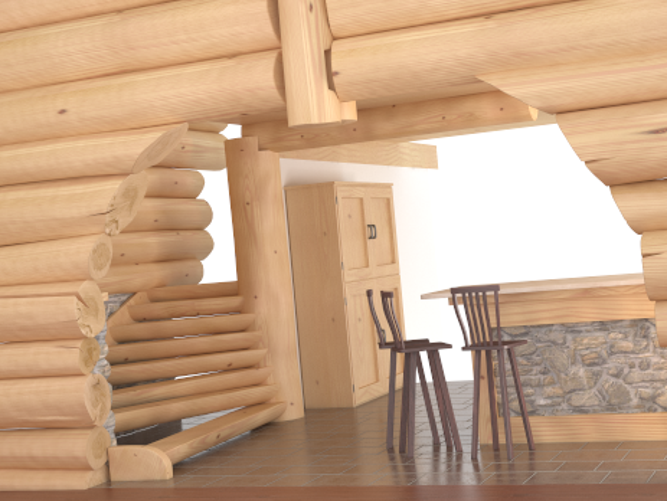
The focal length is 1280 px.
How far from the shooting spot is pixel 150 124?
9.74 m

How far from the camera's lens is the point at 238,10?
9281mm

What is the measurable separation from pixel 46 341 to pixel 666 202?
4935 millimetres

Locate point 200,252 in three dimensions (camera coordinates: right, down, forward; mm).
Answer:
(-1504, 25, 14461)

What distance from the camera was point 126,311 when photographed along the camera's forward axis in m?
13.0

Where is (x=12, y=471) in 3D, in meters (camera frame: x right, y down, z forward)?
(-2.59, 1.78, 10.25)

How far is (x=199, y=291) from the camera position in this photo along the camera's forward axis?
13.3 meters

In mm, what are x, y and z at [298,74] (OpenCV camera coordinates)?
(-245, -1247, 9028)

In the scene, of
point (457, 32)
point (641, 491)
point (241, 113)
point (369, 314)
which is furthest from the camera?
point (369, 314)

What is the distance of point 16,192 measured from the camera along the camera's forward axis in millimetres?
10231

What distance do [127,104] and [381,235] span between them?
5643 millimetres

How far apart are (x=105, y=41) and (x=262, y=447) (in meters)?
3.87

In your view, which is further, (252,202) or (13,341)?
(252,202)

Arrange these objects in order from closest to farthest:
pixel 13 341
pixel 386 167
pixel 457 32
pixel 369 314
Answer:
1. pixel 457 32
2. pixel 13 341
3. pixel 369 314
4. pixel 386 167

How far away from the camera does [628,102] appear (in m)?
8.42

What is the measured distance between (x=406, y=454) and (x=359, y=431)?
154cm

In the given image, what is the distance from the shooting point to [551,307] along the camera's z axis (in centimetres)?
1020

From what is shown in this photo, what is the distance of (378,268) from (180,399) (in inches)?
139

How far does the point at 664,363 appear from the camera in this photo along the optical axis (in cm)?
993

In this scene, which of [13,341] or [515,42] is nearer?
[515,42]

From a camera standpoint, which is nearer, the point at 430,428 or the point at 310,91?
the point at 310,91

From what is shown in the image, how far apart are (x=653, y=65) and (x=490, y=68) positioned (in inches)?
42.5

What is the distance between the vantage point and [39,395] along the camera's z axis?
10.0 metres
